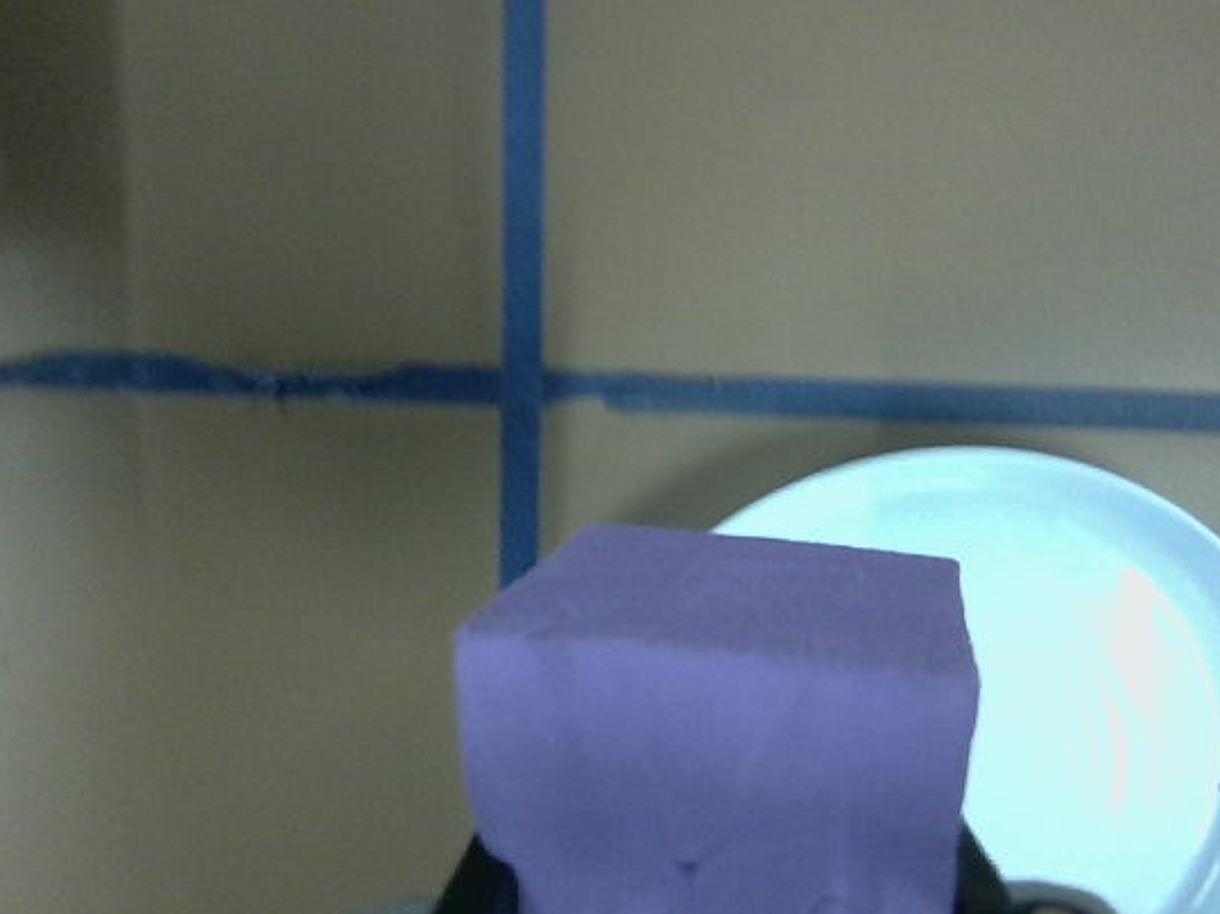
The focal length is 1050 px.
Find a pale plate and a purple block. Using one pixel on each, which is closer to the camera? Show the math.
Pale plate: at (1148, 768), depth ≈ 26.6 cm
Purple block: at (720, 725), depth ≈ 11.9 cm
Depths: 11.9 < 26.6
Closer to the camera: purple block
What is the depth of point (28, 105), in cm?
24.4
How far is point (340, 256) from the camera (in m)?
0.248
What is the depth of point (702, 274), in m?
0.247
